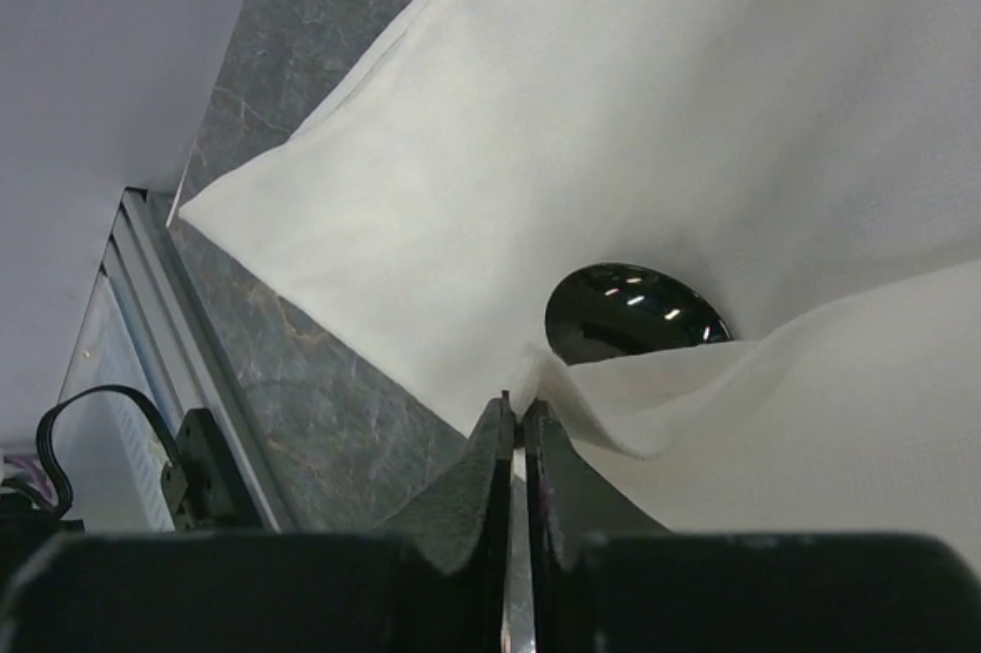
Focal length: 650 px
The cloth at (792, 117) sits 10.4 centimetres from the gripper's fingertips.
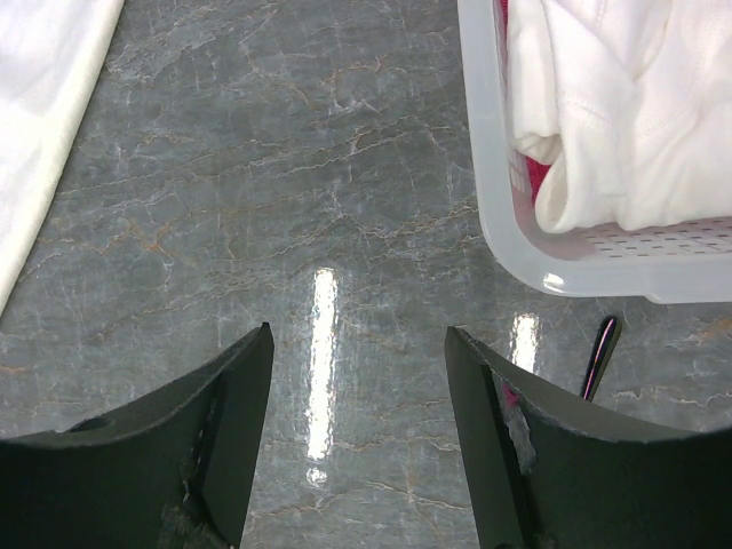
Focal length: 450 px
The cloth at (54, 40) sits 39.6 centimetres from the gripper's fingertips.
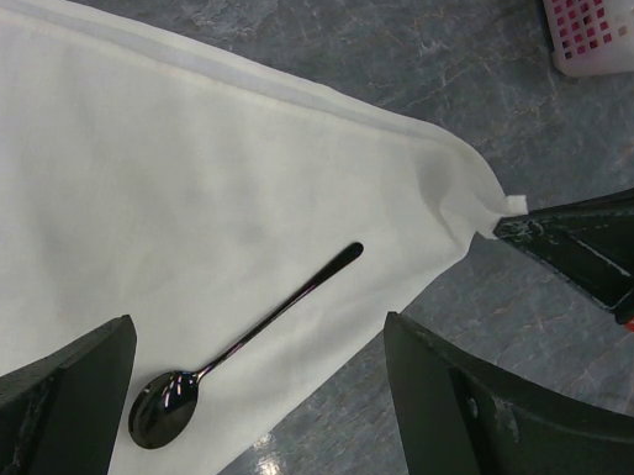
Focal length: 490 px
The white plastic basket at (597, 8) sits 43.9 centimetres from the gripper's fingertips.
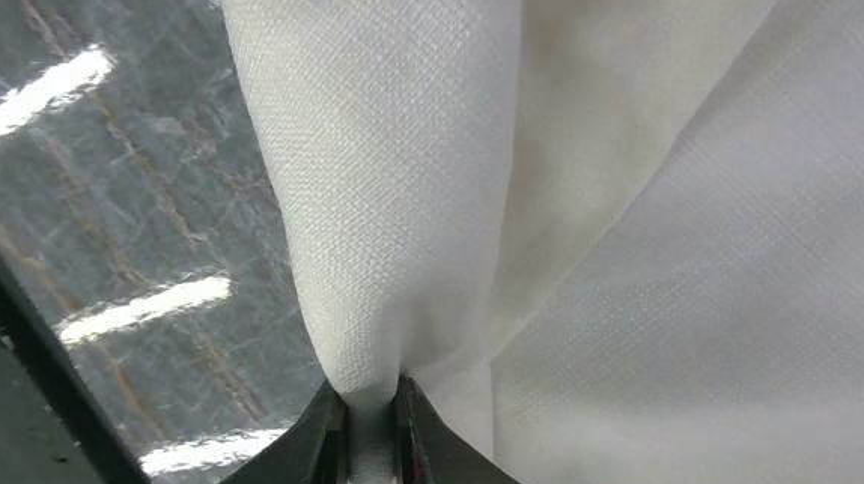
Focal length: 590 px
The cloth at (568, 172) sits 7.0 centimetres from the gripper's fingertips.
